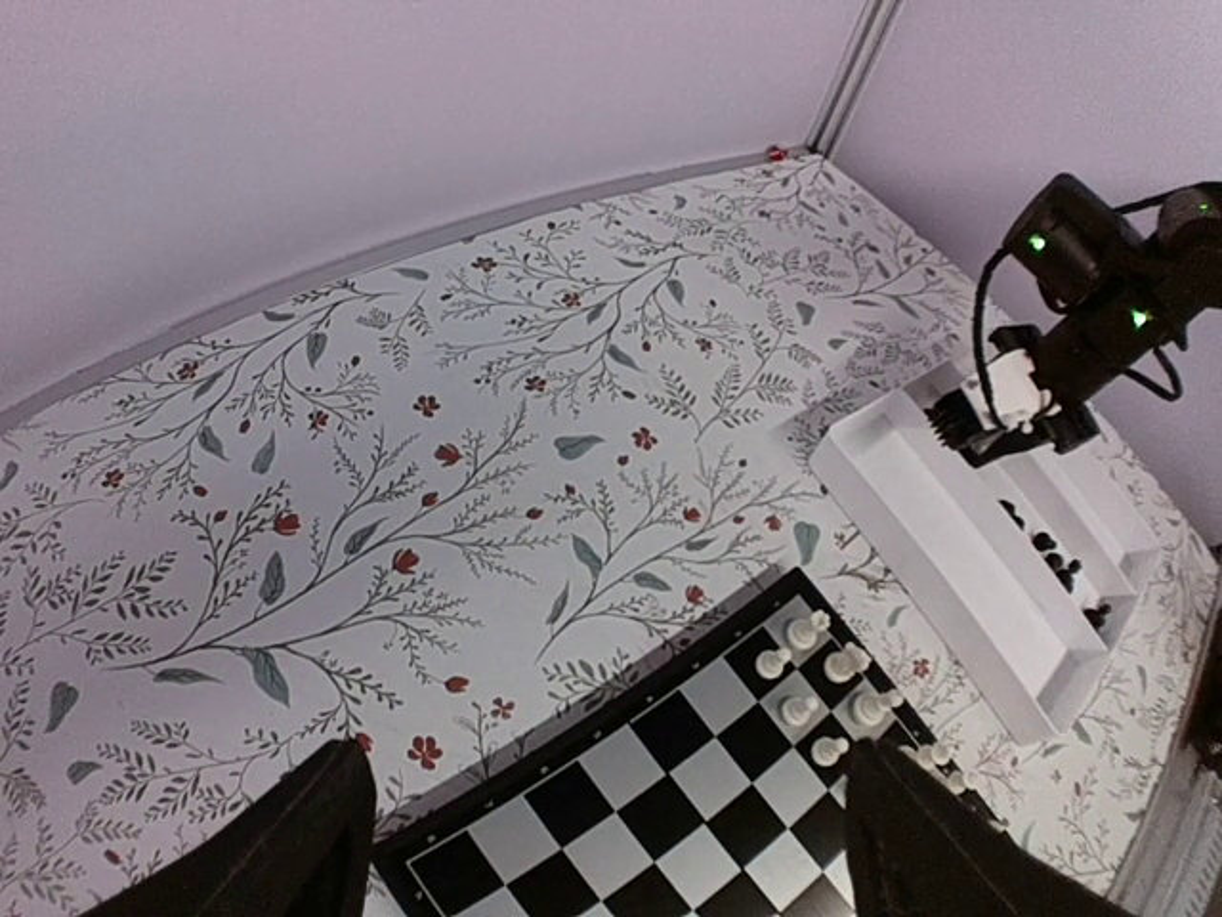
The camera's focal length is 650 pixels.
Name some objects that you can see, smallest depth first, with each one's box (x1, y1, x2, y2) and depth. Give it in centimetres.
- black and white chessboard: [374, 571, 934, 917], 28.9 cm
- white chess piece: [811, 736, 850, 768], 30.5 cm
- white chess piece: [781, 695, 821, 728], 31.4 cm
- white chess piece: [850, 690, 903, 728], 32.0 cm
- white chess piece: [756, 648, 792, 680], 32.8 cm
- white chess piece: [823, 650, 859, 684], 33.2 cm
- white chess piece: [785, 611, 831, 651], 34.2 cm
- white plastic tray: [813, 367, 1159, 743], 43.3 cm

